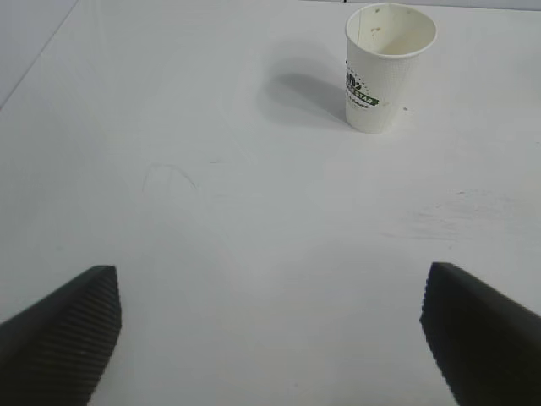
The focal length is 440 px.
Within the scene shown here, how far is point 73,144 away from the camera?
480 mm

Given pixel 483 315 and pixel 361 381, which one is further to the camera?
pixel 361 381

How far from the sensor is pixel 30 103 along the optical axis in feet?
1.704

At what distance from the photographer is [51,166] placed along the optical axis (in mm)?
461

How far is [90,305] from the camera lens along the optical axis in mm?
105

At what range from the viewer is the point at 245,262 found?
390 millimetres

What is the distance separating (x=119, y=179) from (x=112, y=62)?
7.86 inches

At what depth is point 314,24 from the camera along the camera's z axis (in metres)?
0.608

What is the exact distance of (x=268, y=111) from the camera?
50.6cm

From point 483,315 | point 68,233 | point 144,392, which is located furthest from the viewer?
point 68,233

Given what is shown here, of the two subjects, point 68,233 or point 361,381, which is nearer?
point 361,381

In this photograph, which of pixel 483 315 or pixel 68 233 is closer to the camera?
pixel 483 315

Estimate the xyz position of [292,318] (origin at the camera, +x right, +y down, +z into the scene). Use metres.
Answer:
(0.014, 0.104, 0.358)

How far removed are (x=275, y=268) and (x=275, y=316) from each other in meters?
0.044

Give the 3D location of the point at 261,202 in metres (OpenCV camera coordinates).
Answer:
(-0.014, 0.011, 0.429)

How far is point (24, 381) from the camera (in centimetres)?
7.8

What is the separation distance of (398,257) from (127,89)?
14.61 inches

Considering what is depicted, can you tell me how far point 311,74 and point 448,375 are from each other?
1.554 feet

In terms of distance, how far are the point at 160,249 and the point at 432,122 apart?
32.3cm

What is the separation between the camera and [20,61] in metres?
0.555

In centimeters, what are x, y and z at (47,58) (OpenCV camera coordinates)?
(-29.6, -17.2, 57.1)

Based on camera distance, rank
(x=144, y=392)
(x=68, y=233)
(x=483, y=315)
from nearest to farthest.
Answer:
(x=483, y=315) < (x=144, y=392) < (x=68, y=233)

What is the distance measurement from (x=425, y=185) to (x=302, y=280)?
16.3 cm
